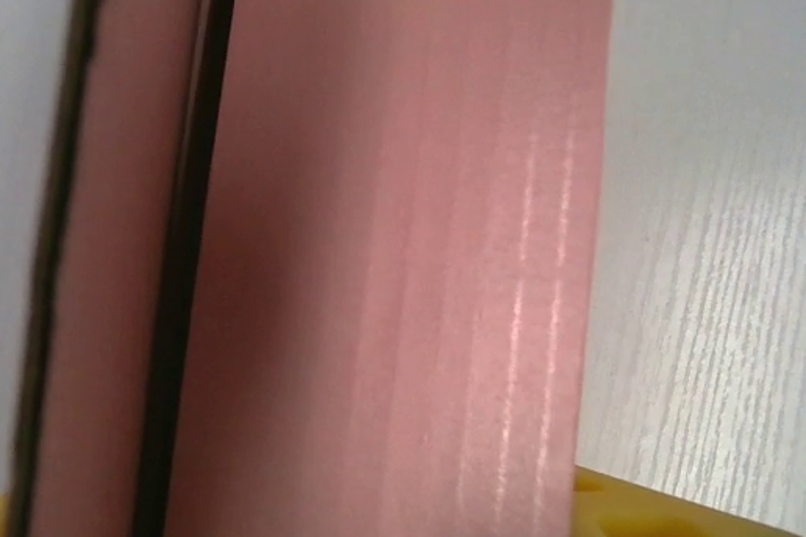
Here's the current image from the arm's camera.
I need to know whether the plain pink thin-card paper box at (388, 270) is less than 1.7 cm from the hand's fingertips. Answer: no
